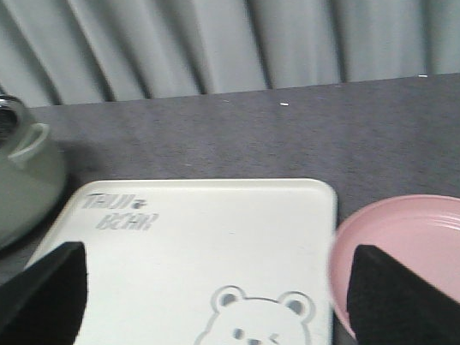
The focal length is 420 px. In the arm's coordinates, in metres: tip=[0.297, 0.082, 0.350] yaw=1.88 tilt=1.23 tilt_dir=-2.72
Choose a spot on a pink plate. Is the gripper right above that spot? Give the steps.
Pink plate: pixel (441, 236)
Spot straight below the gripper: below the image
Gap right in the image ≈ 0.148 m
Gap up in the image ≈ 0.208 m
Image right, in the arm's axes = (cos(yaw), sin(yaw)) = (cos(1.88), sin(1.88)) = (-0.304, 0.953)
Image up, in the arm's axes = (-sin(yaw), cos(yaw)) = (-0.953, -0.304)
Move = gap right · image right + gap up · image up = 0.148 · (-0.304, 0.953) + 0.208 · (-0.953, -0.304) = (-0.243, 0.078) m
Target = tip + move = (0.297, 0.082) + (-0.243, 0.078) = (0.054, 0.160) m
Length of the move = √((-0.243)² + 0.078²) = 0.255 m
Lined up (within 0.02 m)? 0.255 ≥ 0.02, so no
